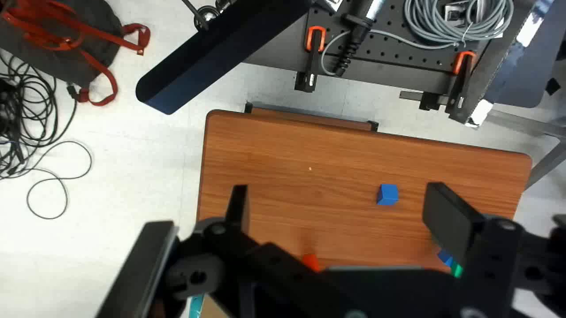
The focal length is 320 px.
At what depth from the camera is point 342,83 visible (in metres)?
1.287

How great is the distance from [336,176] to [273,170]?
116mm

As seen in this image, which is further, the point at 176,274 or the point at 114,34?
the point at 114,34

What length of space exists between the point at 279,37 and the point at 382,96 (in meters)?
0.853

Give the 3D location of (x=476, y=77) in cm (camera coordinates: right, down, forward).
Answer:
(33.6, -14.5, 56.5)

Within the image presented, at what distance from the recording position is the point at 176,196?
1.434 m

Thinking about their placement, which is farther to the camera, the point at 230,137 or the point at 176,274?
the point at 230,137

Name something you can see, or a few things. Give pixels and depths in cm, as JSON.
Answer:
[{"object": "counter", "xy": [274, 145], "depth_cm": 57.5}]

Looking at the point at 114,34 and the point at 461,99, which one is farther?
the point at 114,34

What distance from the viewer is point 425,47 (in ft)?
1.804

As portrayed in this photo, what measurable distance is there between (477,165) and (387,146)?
17.4 cm

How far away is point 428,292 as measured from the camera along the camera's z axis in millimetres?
87

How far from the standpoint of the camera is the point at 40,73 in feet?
4.116

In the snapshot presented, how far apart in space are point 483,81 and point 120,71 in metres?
1.232

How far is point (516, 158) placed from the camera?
1.960 ft

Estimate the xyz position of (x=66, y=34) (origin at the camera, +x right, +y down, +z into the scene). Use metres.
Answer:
(-0.698, -0.404, 1.044)

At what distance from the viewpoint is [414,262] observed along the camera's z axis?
0.644 metres

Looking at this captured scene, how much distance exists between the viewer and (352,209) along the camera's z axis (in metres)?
0.610
